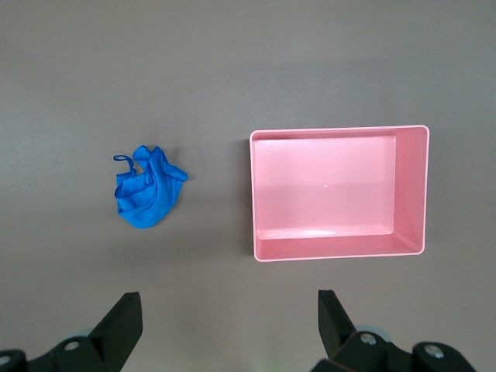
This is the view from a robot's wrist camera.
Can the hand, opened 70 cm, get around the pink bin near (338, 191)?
Yes.
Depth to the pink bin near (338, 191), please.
63.7 cm.
